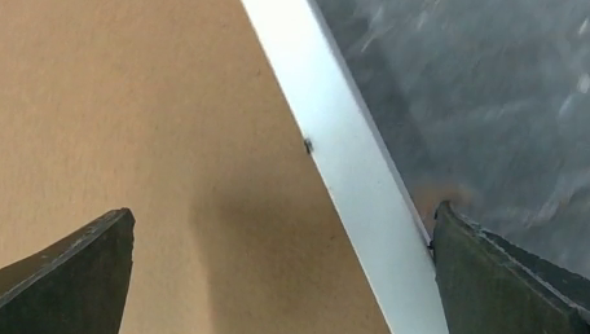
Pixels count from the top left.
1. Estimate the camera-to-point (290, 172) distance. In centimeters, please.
16.0 centimeters.
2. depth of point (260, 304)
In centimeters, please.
16.0 centimeters.
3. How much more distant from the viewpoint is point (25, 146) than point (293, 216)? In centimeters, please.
Approximately 3.6 centimeters.
